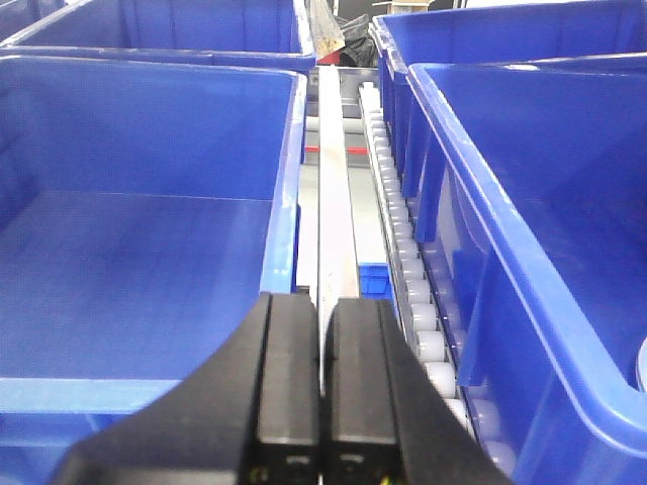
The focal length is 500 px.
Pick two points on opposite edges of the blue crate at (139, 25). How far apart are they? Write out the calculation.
True size ~ 33.7 cm
Endpoints: (47, 19), (311, 37)
Apparent size = sqrt((311 - 47)**2 + (37 - 19)**2) = 265 px
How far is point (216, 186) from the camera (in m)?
0.578
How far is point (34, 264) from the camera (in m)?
0.481
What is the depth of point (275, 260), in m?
0.252
